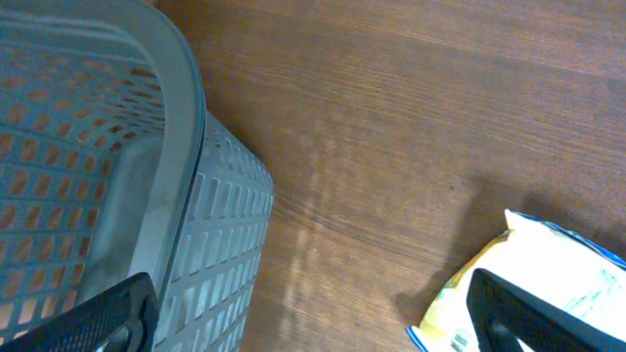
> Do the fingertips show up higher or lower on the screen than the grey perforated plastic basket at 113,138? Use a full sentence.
In the picture, the fingertips appear lower than the grey perforated plastic basket at 113,138.
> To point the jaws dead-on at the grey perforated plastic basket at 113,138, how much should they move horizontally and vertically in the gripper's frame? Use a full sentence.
To line the gripper up with the grey perforated plastic basket at 113,138 in its own frame, it should move 26.5 centimetres to the left and 6.5 centimetres down.
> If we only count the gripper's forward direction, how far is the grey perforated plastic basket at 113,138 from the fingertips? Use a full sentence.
The gripper's remaining advance to be level with the grey perforated plastic basket at 113,138 is 32.4 centimetres.
